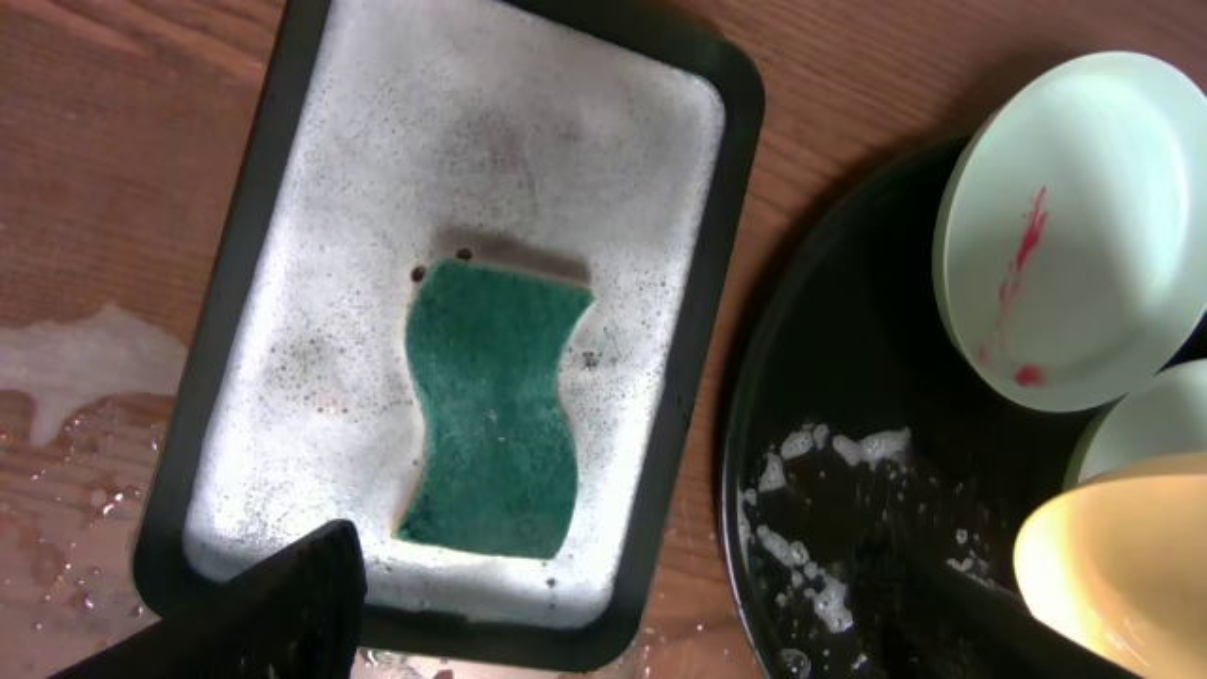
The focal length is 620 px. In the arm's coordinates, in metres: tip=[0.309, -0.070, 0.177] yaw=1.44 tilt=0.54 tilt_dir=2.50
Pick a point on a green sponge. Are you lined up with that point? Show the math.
Green sponge: pixel (495, 406)
Spot straight below the gripper: (494, 427)
Error right in the picture ≈ 0.000 m
Error up in the picture ≈ 0.009 m
Picture right, in the arm's axes = (cos(yaw), sin(yaw)) = (cos(1.44), sin(1.44)) = (0.130, 0.991)
Picture up, in the arm's axes = (-sin(yaw), cos(yaw)) = (-0.991, 0.130)
Move = error right × picture right + error up × picture up = 0.000 × (0.130, 0.991) + 0.009 × (-0.991, 0.130) = (-0.009, 0.001) m
New position = tip + move = (0.309, -0.070) + (-0.009, 0.001) = (0.300, -0.069) m
Length of the move = √((-0.009)² + 0.001²) = 0.009 m
Lined up (within 0.02 m)? 0.009 < 0.02, so yes
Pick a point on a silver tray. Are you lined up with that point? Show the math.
Silver tray: pixel (302, 208)
Spot straight below the gripper: (494, 427)
Error right in the picture ≈ -0.076 m
Error up in the picture ≈ 0.087 m
Picture right, in the arm's axes = (cos(yaw), sin(yaw)) = (cos(1.44), sin(1.44)) = (0.130, 0.991)
Picture up, in the arm's axes = (-sin(yaw), cos(yaw)) = (-0.991, 0.130)
Move = error right × picture right + error up × picture up = -0.076 × (0.130, 0.991) + 0.087 × (-0.991, 0.130) = (-0.096, -0.064) m
New position = tip + move = (0.309, -0.070) + (-0.096, -0.064) = (0.213, -0.134) m
Length of the move = √((-0.096)² + (-0.064)²) = 0.115 m
Lined up (within 0.02 m)? 0.115 ≥ 0.02, so no
